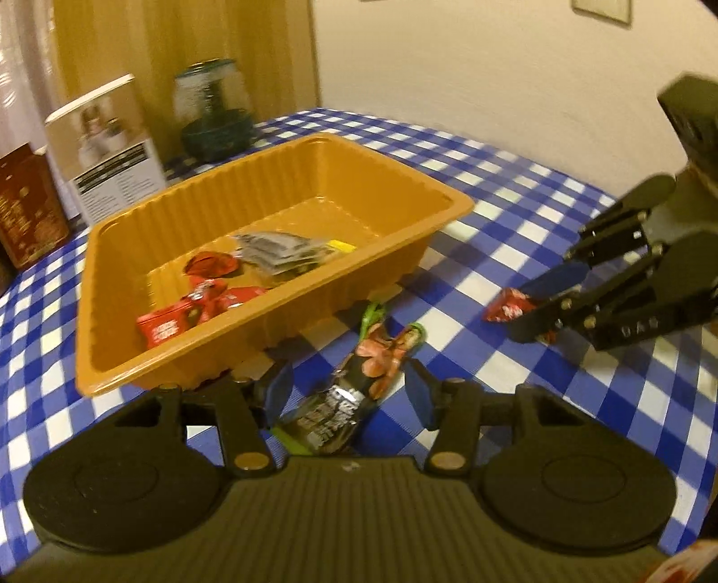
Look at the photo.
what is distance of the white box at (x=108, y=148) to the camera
about 32.5 cm
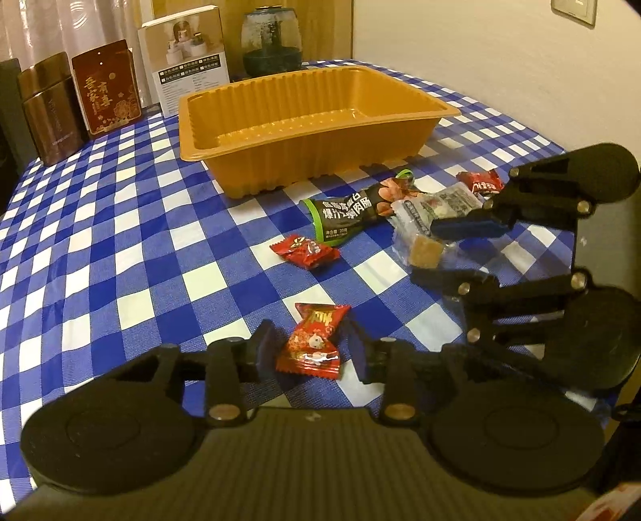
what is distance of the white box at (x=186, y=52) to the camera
about 38.8 cm
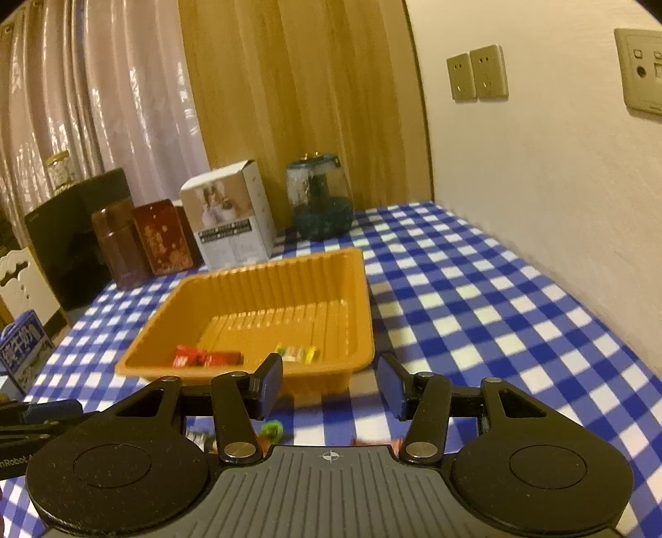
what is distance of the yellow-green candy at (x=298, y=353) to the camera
about 32.7 cm
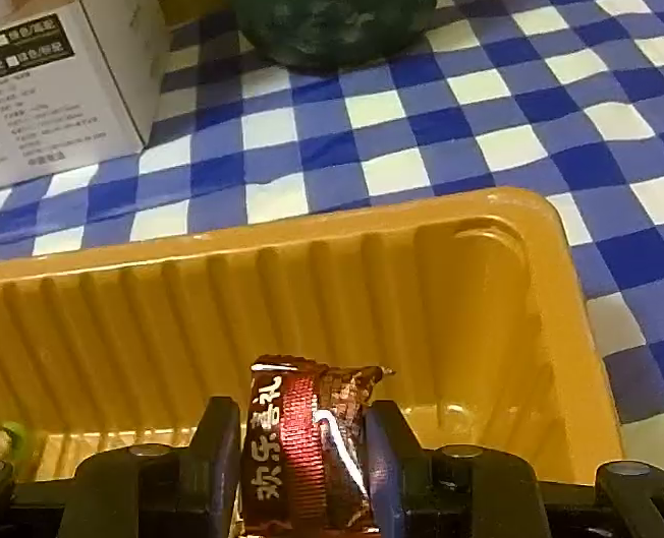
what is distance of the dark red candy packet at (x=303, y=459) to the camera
about 13.4 cm
